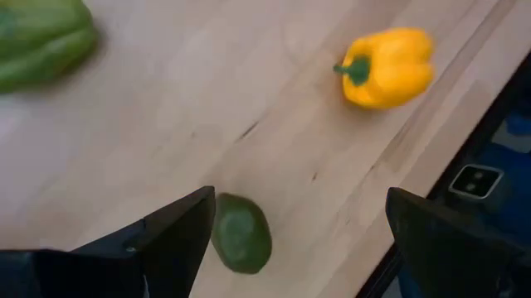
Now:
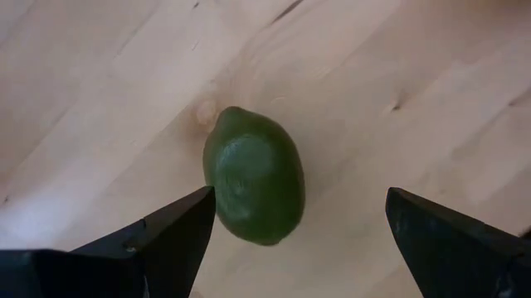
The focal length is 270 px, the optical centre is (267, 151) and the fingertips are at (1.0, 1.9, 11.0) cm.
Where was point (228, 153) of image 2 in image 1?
[228, 221]
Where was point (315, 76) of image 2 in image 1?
[267, 166]
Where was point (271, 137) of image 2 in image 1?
[250, 209]
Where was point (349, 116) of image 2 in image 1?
[289, 185]
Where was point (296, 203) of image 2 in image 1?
[268, 245]
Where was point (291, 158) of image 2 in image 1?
[262, 219]
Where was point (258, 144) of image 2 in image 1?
[244, 214]
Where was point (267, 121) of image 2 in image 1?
[245, 199]
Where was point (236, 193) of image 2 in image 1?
[234, 244]
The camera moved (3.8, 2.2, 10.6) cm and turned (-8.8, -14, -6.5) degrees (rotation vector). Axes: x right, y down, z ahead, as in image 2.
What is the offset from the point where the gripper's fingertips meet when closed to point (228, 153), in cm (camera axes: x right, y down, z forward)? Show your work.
Same point in image 1: (228, 221)
Lens distortion: small
Without the rotation = (228, 221) rotated by (8.8, 14, 6.5) degrees = (289, 177)
Parallax in x = 289 − 228 = 61 px
Pixels from centre = 289 − 267 = 22 px
Depth = (focal length × move right − pixels from centre × move ahead) / parallax = (270 × 3.8 − 22 × 10.6) / 61 = (1026 − 233.2) / 61 = 792.8 / 61 = 13.0 cm
Right of the camera = (x − centre x) × depth / focal length = (228 − 267) × 13.0 / 270 = -1.9 cm
Down from the camera = (y − centre y) × depth / focal length = (153 − 151) × 13.0 / 270 = 0.1 cm
Offset = (right, down, depth) − fingertips = (-1.9, 0.1, 13.0) − (1.0, 1.9, 11.0) = (-2.9, -1.8, 2.0) cm
Between the fingers? no
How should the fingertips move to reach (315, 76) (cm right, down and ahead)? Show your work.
Same point in image 1: (267, 166)
Lens distortion: small
Without the rotation = (267, 166) rotated by (8.8, 14, 6.5) degrees = (335, 128)
Parallax in y = 128 − 76 = 52 px
Pixels from centre = 128 − 151 = -23 px
Depth = (focal length × move down − pixels from centre × move ahead) / parallax = (270 × 2.2 − (-23) × 10.6) / 52 = (594 − (-243.8)) / 52 = 837.8 / 52 = 16.1 cm
Right of the camera = (x − centre x) × depth / focal length = (315 − 267) × 16.1 / 270 = 2.9 cm
Down from the camera = (y − centre y) × depth / focal length = (76 − 151) × 16.1 / 270 = -4.5 cm
Offset = (right, down, depth) − fingertips = (2.9, -4.5, 16.1) − (1.0, 1.9, 11.0) = (1.9, -6.4, 5.1) cm
Between the fingers? no
